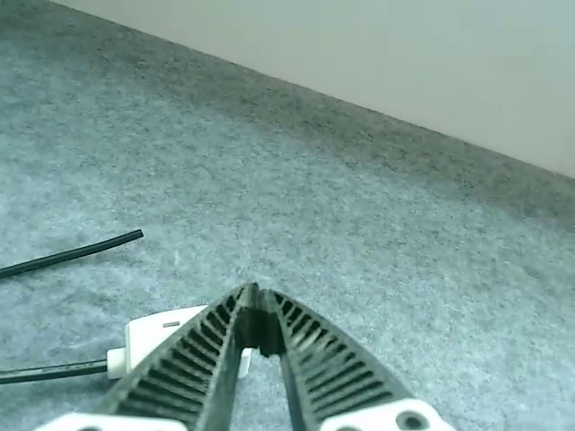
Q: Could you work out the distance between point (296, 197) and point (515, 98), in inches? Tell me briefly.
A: Taking depth into account, point (296, 197) and point (515, 98) are 10.3 inches apart.
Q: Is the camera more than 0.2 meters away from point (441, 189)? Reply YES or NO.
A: YES.
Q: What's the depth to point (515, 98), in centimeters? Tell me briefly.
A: The depth of point (515, 98) is 40.9 centimeters.
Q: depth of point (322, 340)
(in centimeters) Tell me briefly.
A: From the viewpoint of this photo, point (322, 340) is 10.1 centimeters away.
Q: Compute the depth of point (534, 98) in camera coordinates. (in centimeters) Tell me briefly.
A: Relative to the camera, point (534, 98) sits at a depth of 40.6 centimeters.
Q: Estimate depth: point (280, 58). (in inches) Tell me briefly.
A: The range from the camera to point (280, 58) is 16.5 inches.
